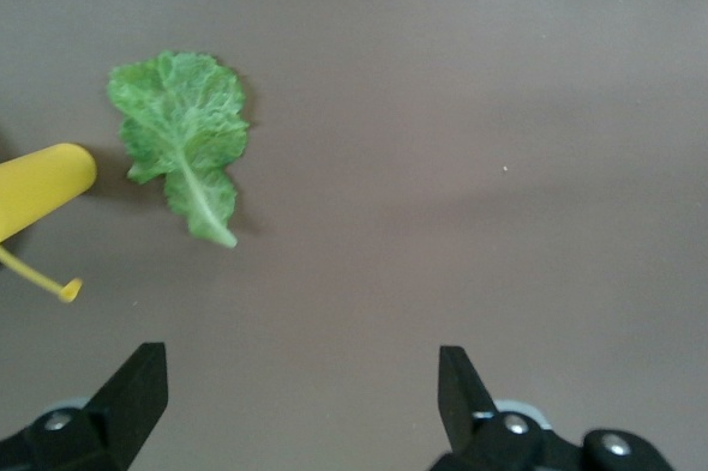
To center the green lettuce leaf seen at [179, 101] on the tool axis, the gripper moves 119 mm to the left and 105 mm up.
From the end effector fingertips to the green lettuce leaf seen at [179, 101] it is 285 mm.
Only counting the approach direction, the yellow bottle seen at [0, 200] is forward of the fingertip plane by 134 mm.
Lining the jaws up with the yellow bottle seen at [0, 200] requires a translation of 201 mm to the left and 37 mm up.
